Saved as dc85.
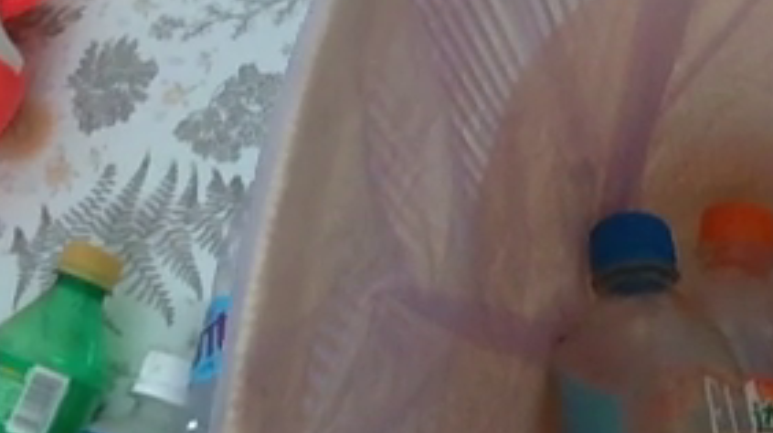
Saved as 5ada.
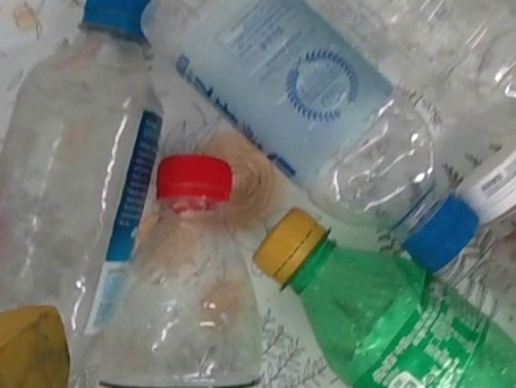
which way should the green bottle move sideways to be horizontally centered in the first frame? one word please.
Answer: right
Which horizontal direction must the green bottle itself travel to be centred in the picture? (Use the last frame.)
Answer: left
